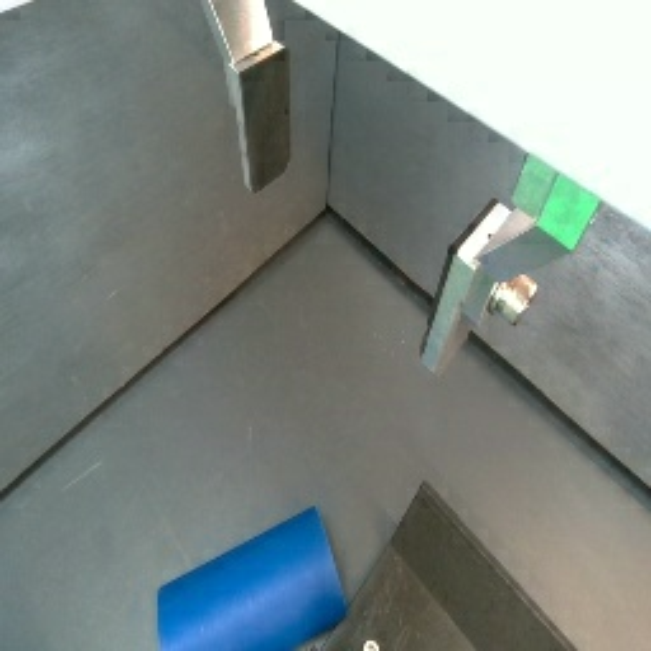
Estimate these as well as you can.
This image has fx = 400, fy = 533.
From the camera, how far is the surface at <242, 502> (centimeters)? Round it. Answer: It's roughly 28 centimeters from the lens.
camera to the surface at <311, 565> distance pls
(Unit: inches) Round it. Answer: Estimated at 9 inches.
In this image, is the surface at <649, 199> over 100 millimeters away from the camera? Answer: No.
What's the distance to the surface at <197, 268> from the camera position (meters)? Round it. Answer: Somewhere near 0.34 meters.
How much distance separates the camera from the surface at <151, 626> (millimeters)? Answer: About 245 millimeters.
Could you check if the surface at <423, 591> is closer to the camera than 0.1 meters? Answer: No.
